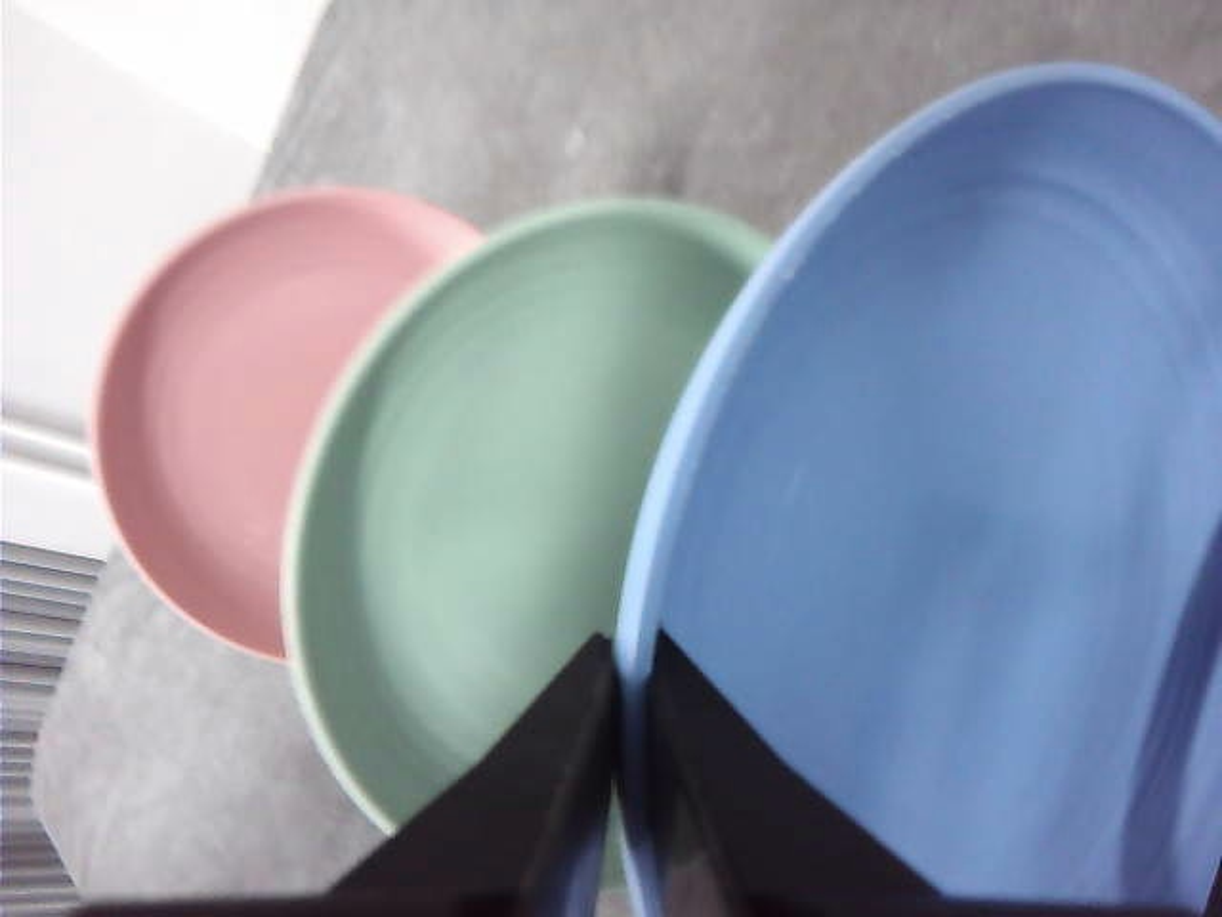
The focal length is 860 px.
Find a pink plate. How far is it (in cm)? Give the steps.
Position in the image: (226, 354)
Edges: (154, 589), (342, 190)
Size in the image = √((342 - 154)² + (589 - 190)²) = 441 px
Real size ≈ 17.4 cm
Depth = focal length × real size / size in the image = 860 × 17.4 / 441 = 33.9 cm
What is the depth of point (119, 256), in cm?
134.2
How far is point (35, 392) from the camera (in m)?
1.298
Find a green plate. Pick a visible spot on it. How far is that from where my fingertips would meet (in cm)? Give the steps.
Where the fingertips would meet: pixel (633, 662), depth ≈ 12.3 cm
Green plate: pixel (489, 430), depth ≈ 23.7 cm
Ahead = object depth - fingertip depth = 23.7 - 12.3 = 11.4 cm
Right of the fingertips ≈ -3.9 cm
Down from the fingertips ≈ -3.7 cm
Total distance = √(ahead² + right² + down²) = √(11.4² + (-3.9)² + (-3.7)²) = 12.6 cm
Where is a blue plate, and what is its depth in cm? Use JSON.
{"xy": [930, 524], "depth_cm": 15.8}
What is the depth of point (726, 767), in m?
0.084
